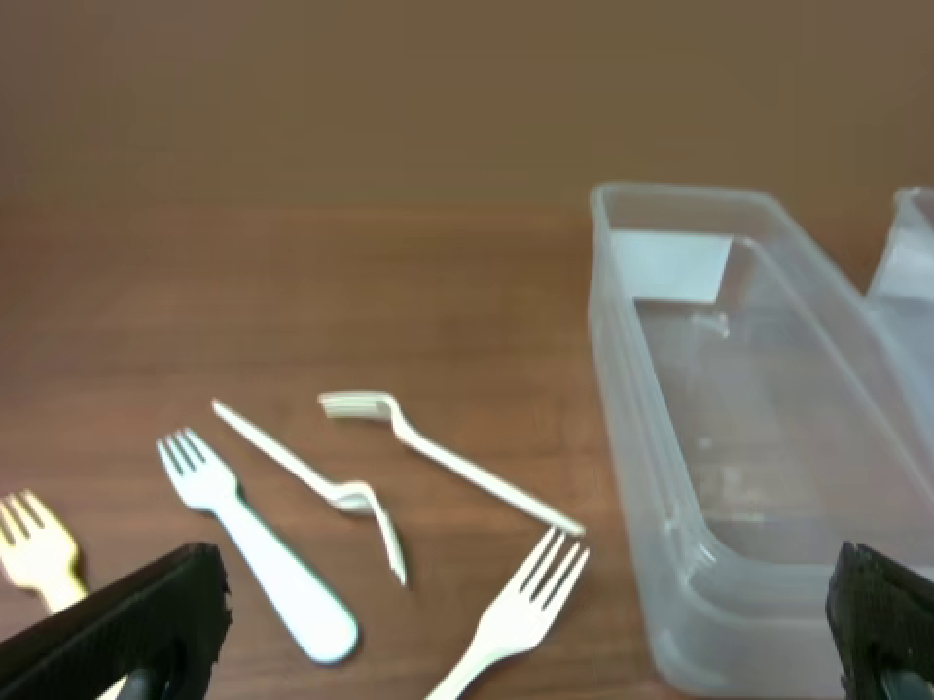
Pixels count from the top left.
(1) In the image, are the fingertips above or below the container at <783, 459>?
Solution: below
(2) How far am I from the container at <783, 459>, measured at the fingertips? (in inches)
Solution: 12.7
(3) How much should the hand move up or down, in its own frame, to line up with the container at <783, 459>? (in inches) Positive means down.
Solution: 6.0
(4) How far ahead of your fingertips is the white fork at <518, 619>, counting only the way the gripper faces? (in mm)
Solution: 128
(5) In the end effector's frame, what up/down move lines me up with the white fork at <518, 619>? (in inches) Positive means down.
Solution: 6.2
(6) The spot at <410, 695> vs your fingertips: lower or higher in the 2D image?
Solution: lower
